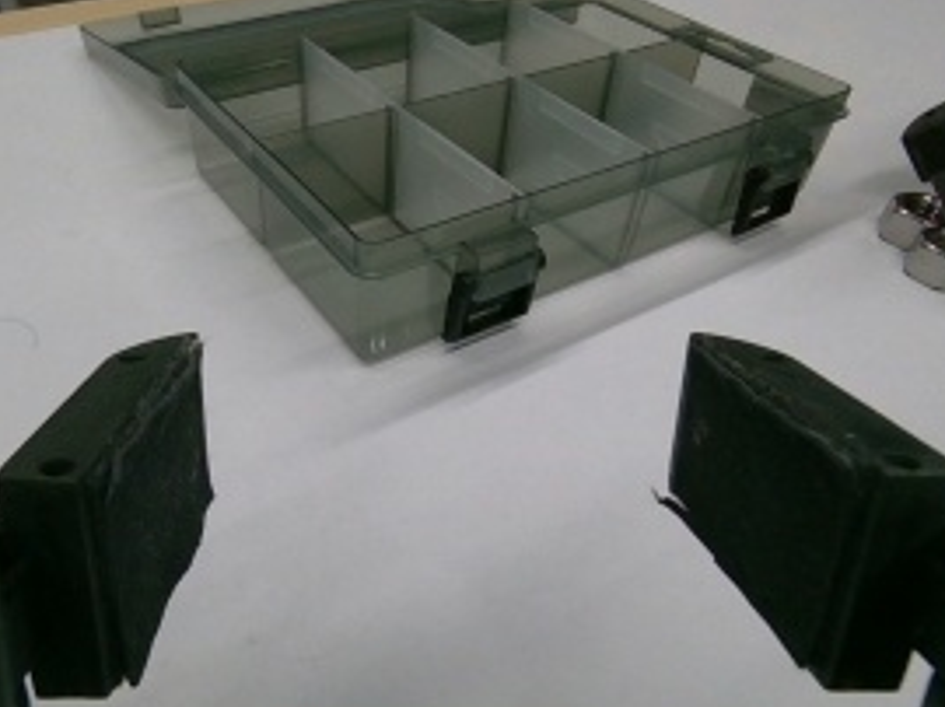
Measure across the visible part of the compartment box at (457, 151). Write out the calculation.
Physical span ≈ 21.8 cm
Endpoints: (222, 193), (843, 84)
Span in pixels = √((843 − 222)² + (193 − 84)²) = 630 px
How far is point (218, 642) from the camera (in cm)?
15.5
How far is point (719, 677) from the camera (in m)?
0.15
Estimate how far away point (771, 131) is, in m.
0.24
